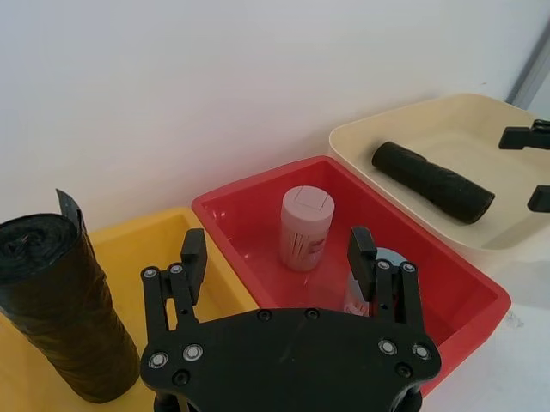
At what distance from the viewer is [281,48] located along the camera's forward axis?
1.214 ft

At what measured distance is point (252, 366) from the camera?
10.0 cm

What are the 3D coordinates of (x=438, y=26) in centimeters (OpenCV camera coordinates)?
(24.6, -27.1, 50.0)

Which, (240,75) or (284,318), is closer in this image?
(284,318)

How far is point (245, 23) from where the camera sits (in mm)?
329

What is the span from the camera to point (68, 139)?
0.289m

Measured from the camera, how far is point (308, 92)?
16.92 inches

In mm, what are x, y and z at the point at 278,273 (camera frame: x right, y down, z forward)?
(4, 73, 374)

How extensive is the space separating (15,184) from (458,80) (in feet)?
2.253

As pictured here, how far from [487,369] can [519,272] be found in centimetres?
16.8

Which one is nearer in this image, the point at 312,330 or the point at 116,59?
the point at 312,330

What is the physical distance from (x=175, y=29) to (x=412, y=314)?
0.956 ft

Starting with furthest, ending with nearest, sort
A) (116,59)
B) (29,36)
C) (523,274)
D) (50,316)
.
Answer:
(523,274) → (116,59) → (29,36) → (50,316)

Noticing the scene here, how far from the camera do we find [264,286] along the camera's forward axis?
35.8cm

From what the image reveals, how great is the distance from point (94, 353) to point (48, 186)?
165 millimetres

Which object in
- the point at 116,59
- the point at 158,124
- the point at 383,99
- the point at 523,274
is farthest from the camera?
the point at 383,99

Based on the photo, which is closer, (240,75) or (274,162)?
(240,75)

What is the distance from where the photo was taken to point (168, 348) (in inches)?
4.20

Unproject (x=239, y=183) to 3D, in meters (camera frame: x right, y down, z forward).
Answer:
(-0.039, -0.027, 0.382)

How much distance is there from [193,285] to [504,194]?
1.773 feet

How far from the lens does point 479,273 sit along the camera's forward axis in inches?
11.61

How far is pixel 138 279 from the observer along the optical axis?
1.128ft

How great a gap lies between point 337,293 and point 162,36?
0.985ft
